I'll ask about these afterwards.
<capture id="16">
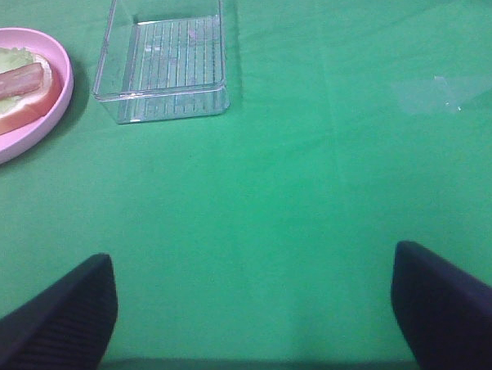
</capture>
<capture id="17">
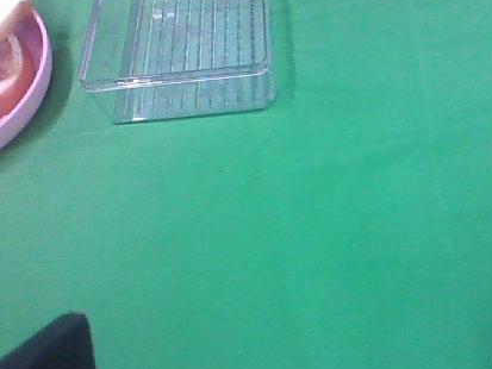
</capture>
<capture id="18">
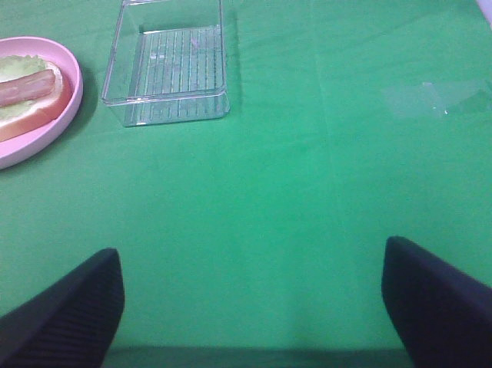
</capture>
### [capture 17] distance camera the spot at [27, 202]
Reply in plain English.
I'd say 16.7 inches.

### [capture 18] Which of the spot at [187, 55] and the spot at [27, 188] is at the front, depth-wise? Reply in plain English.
The spot at [27, 188] is in front.

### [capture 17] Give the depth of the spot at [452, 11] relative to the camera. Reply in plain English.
Estimated at 18.5 inches.

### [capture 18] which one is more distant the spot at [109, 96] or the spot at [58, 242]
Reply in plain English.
That would be the spot at [109, 96].

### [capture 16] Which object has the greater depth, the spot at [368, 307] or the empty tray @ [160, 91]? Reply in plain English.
It would be the empty tray @ [160, 91].

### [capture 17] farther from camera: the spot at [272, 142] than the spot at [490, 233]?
yes

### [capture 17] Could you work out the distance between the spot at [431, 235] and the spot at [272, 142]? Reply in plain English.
approx 5.1 inches

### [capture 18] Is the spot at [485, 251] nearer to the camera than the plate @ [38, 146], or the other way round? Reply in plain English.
The spot at [485, 251] is the nearer one.

